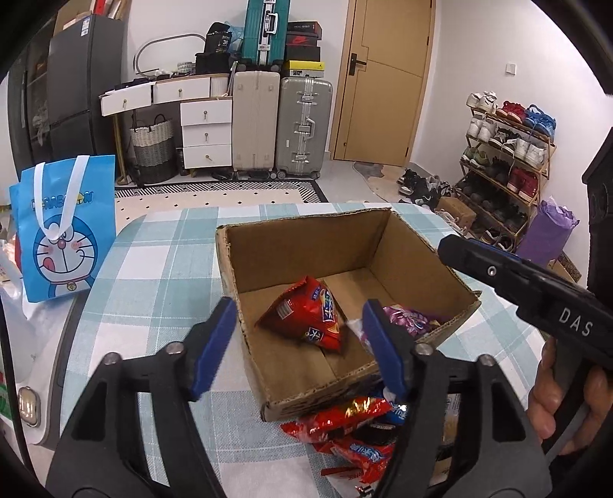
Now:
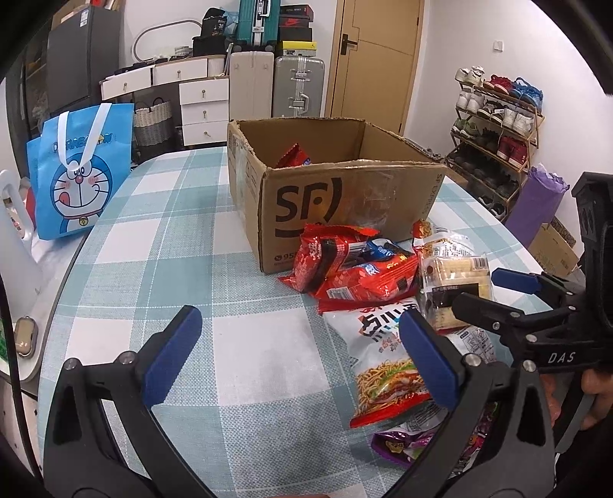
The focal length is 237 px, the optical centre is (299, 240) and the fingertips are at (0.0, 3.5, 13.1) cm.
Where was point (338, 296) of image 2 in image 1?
[341, 457]
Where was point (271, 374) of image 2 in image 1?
out of view
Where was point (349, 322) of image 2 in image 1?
[349, 491]
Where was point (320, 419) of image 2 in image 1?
out of view
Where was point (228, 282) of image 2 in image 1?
[230, 427]
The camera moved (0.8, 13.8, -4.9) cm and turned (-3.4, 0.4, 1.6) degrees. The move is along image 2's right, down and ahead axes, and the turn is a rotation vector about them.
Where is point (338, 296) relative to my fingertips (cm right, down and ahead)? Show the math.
Same point in image 1: (341, 457)
Lens distortion: too large to triangulate
Estimated depth: about 19.5 cm
Right of the camera: about 3.2 cm
Down from the camera: about 4.8 cm
From the fingertips = (right, down, depth) - fingertips = (3.2, 4.8, 19.5) - (0.0, 3.5, 13.1) = (3.2, 1.3, 6.4) cm
Between the fingers? no
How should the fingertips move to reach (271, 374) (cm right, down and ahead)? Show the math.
Same point in image 1: out of view, so can't triangulate
Estimated depth: about 16.7 cm
Right of the camera: about -2.3 cm
Down from the camera: about 10.7 cm
From the fingertips = (right, down, depth) - fingertips = (-2.3, 10.7, 16.7) - (0.0, 3.5, 13.1) = (-2.3, 7.2, 3.6) cm
Between the fingers? no
